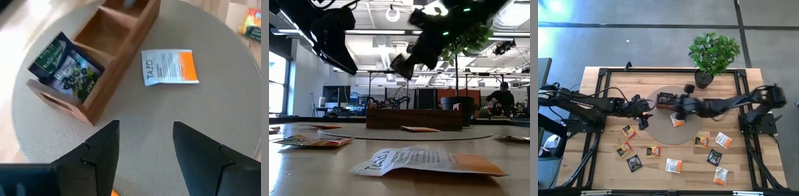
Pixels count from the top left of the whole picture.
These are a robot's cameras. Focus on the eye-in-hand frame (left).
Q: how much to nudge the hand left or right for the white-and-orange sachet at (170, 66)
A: Something like 0.045 metres to the right.
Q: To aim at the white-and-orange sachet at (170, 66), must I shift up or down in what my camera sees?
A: Up in the wrist-cam view.
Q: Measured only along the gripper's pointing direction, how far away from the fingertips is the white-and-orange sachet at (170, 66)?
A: Something like 0.177 metres.
